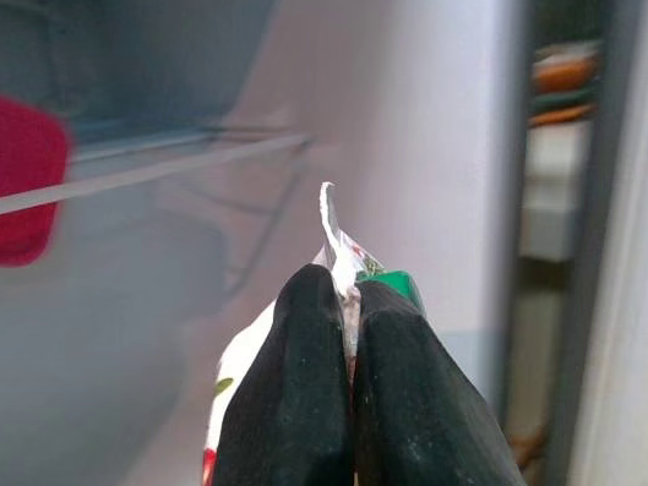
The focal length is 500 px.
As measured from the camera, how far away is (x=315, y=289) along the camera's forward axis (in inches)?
3.19

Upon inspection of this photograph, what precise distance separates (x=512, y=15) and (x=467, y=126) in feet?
0.181

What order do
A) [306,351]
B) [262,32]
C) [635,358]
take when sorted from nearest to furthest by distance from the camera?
[306,351] → [635,358] → [262,32]

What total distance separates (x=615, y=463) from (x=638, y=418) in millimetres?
35

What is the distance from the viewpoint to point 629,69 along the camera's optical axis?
0.209 meters

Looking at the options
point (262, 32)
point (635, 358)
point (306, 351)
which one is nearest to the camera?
point (306, 351)

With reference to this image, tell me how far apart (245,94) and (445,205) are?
0.577 feet

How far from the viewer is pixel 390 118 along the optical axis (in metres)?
0.292

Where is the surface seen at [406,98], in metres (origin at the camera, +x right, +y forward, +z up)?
(0.046, 0.281, 0.081)

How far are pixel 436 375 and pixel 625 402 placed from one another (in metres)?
0.243

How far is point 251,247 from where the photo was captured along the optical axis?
1.259 feet

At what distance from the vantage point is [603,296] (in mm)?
246

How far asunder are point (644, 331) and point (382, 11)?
209 millimetres

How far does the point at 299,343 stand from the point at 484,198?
0.220 metres

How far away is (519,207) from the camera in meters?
0.260

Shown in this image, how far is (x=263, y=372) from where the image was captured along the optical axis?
0.222 ft

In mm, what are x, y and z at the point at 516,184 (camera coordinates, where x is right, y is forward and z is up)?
(97, 256, 30)

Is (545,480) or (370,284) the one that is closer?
(370,284)

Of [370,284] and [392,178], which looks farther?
[392,178]

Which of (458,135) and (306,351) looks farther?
(458,135)

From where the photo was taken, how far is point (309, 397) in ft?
0.206

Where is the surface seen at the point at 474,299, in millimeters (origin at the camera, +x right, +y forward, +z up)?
(87, 291, -33)

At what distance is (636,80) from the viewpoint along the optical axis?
0.208 meters
